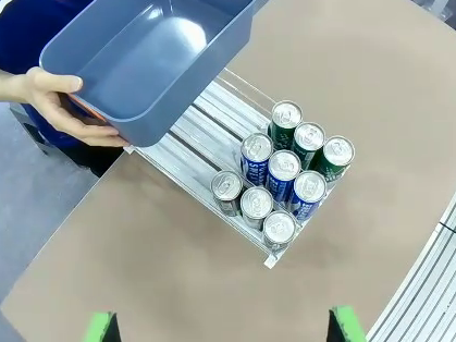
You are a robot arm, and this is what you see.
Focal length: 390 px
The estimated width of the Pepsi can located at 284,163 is 42mm.
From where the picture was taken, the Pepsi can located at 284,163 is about 607mm away.
